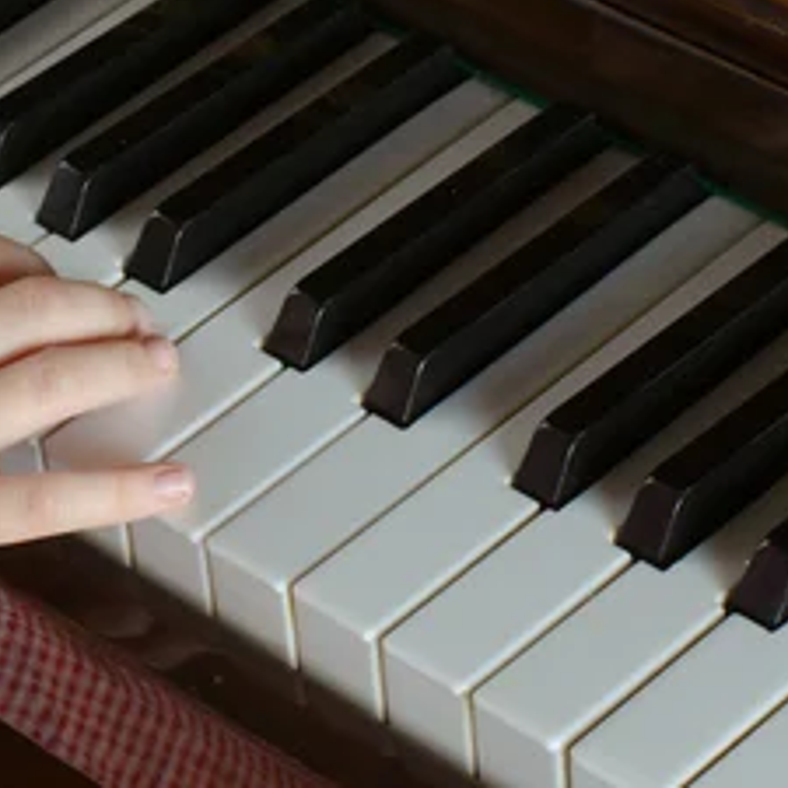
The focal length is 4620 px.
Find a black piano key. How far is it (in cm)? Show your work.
Pixel: (429, 236)
Endpoints: (267, 351), (593, 117)
Size in pixels = √((593 - 267)² + (351 - 117)²) = 401 px
Real size ≈ 8.5 cm
Distance = focal length · real size / size in pixels = 4620 · 8.5 / 401 = 97.9 cm
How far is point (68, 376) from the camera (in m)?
0.934
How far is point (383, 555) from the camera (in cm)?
92.3
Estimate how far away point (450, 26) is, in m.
1.018
